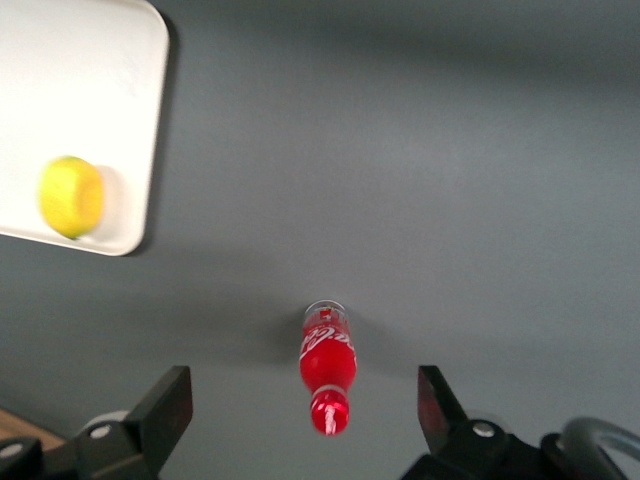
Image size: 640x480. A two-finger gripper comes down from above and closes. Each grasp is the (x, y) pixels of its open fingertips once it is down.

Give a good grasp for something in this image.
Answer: [[296, 386], [360, 382]]

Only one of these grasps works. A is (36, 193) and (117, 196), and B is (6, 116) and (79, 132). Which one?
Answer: A

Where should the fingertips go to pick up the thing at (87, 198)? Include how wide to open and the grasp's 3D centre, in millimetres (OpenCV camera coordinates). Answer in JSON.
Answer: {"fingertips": [[36, 187], [117, 208]], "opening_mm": 86, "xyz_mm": [-260, -44, 402]}

